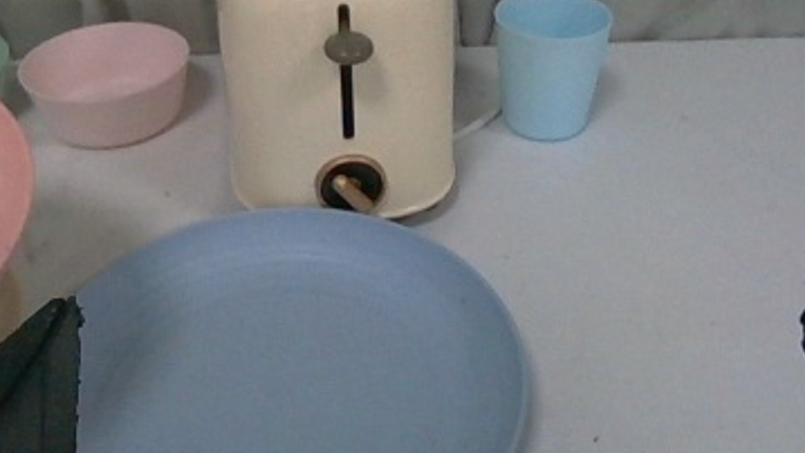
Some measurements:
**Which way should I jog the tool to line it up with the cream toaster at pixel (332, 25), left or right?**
left

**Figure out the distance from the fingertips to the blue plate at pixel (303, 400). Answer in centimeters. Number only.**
33.8

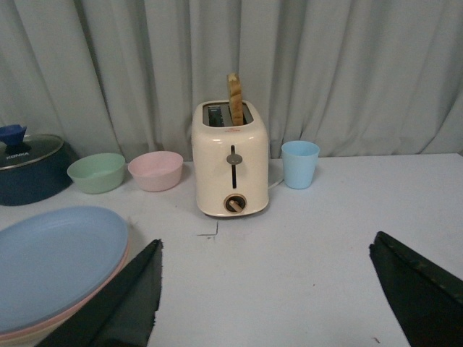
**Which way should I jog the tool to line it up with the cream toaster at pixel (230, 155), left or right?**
left

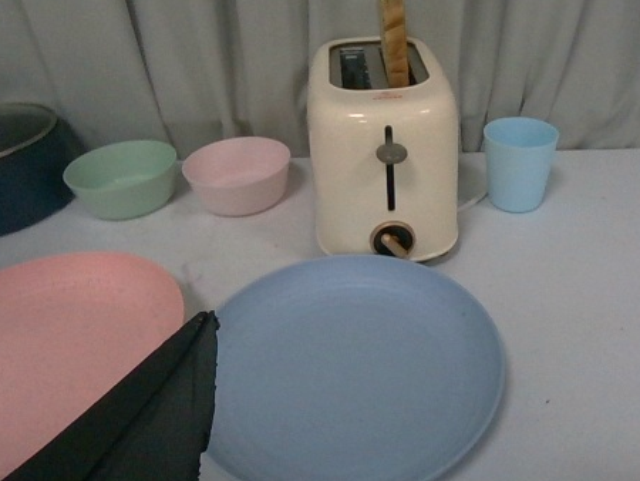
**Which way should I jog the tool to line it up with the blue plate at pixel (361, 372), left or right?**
left

